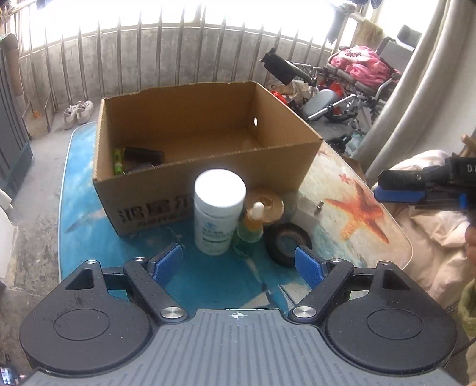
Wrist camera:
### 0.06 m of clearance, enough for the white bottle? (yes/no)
yes

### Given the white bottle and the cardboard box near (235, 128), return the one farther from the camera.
the cardboard box

